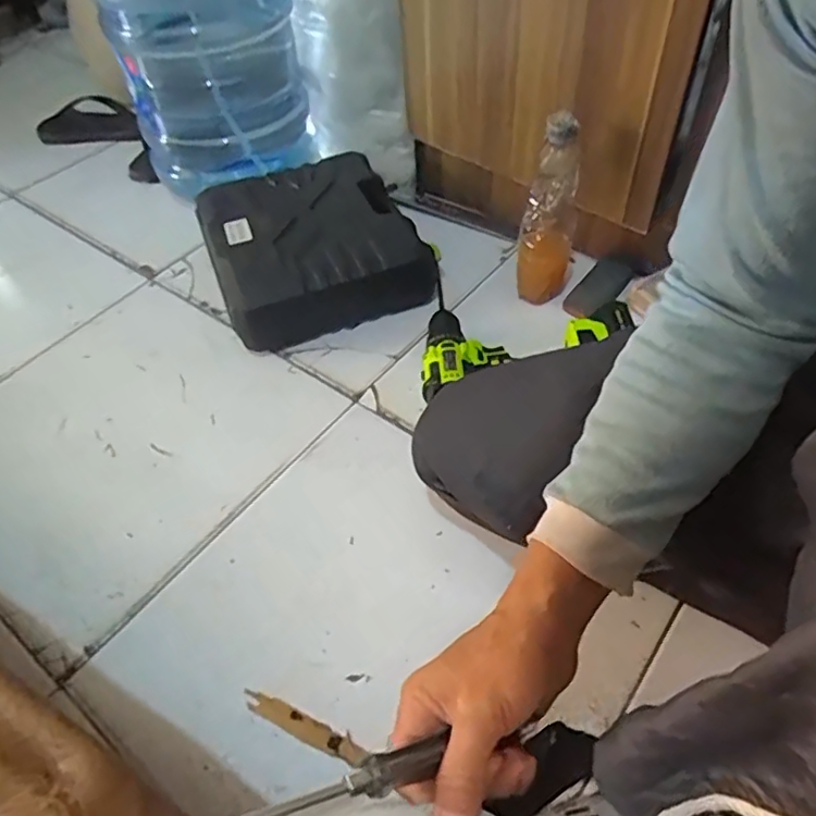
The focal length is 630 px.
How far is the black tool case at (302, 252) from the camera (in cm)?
85.5
